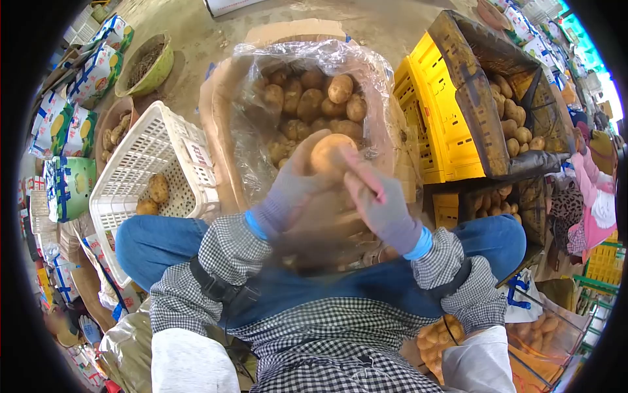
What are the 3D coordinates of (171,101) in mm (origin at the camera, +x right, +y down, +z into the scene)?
(-721, -442, 651)

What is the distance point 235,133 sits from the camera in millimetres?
454

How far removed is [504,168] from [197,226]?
1.882 ft

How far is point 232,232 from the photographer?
0.239m

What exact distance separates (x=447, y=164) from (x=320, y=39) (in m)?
0.464

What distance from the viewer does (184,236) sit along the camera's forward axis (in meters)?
0.275

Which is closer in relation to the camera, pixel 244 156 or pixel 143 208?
pixel 244 156

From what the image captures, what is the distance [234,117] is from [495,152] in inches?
23.44

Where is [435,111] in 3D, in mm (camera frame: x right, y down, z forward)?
(298, -233, 455)

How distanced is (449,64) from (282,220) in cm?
49.0

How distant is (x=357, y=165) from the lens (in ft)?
0.821

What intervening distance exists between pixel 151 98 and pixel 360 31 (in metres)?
1.094

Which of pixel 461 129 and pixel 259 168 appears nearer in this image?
pixel 461 129

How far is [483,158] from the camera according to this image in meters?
0.311

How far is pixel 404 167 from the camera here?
46.1 cm

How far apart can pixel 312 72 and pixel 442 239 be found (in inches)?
22.32

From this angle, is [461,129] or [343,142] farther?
[461,129]

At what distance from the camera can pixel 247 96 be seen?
446 millimetres

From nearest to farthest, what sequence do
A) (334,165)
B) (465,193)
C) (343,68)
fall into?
(334,165)
(343,68)
(465,193)

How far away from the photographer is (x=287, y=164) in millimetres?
274

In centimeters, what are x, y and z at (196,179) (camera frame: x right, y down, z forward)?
(-28.8, -3.7, 37.9)

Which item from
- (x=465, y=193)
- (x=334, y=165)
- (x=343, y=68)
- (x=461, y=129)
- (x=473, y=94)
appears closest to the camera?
(x=334, y=165)

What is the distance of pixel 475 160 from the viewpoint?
1.156 ft
